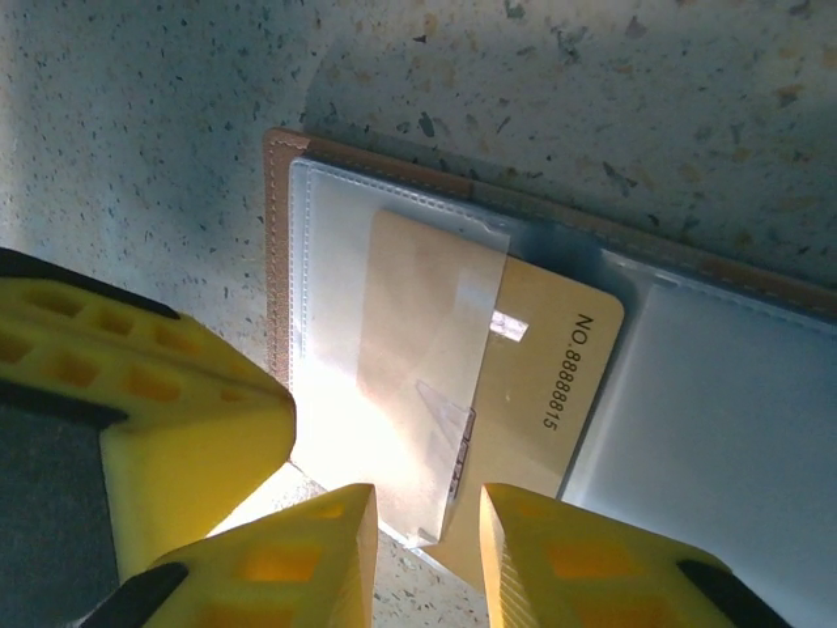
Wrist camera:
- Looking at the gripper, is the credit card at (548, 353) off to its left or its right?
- Right, judging by the image.
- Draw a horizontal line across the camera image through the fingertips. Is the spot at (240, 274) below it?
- No.
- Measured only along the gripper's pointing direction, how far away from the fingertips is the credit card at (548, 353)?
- Something like 0.5 inches.
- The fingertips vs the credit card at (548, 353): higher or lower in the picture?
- The fingertips are lower in the picture.
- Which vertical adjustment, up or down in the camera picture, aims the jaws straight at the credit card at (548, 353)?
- Nudge it up.
